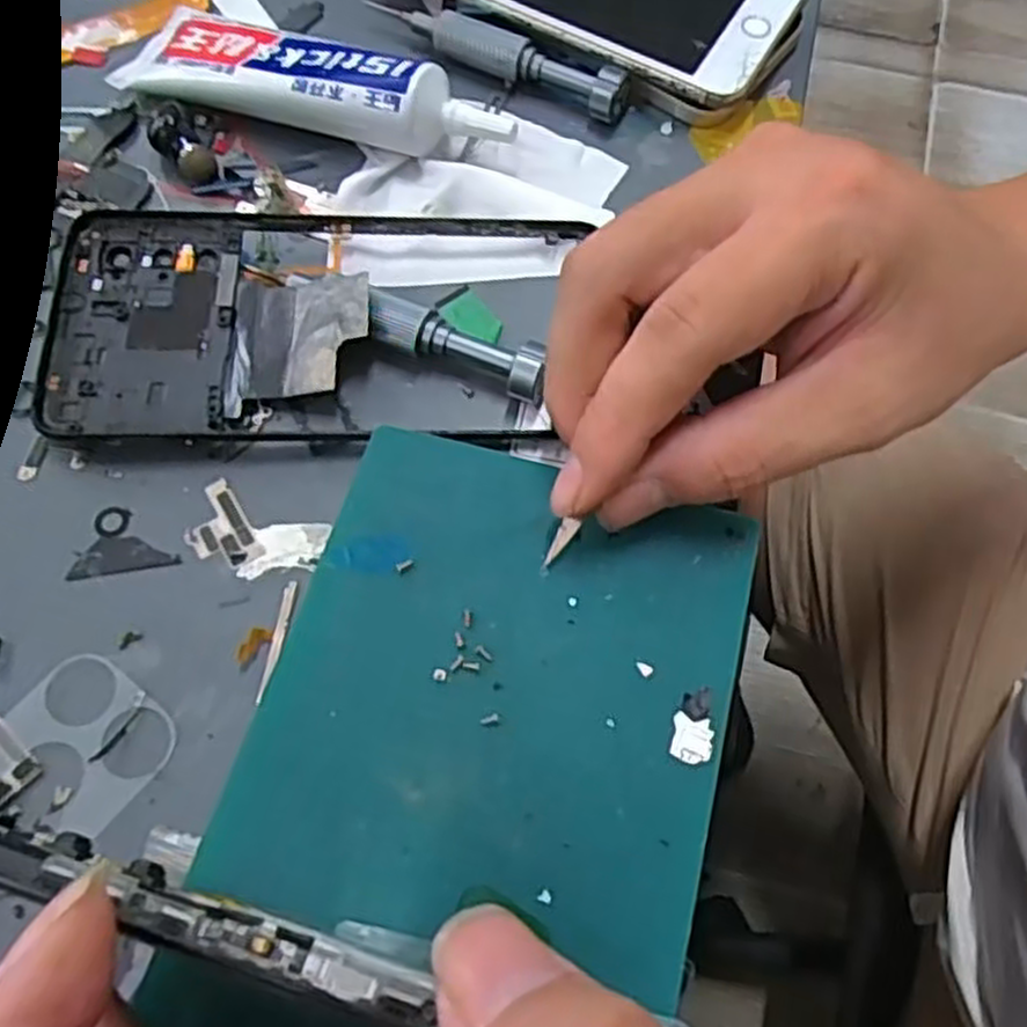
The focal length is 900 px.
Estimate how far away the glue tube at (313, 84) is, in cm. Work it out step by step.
Edge pixels: (143, 46), (517, 131)
Actual span: about 13.1 cm
Span in pixels = sqrt((517 - 143)^2 + (131 - 46)^2) = 384 px
Depth = focal length * actual span / span in pixels = 900 * 13.1 / 384 = 30.7 cm
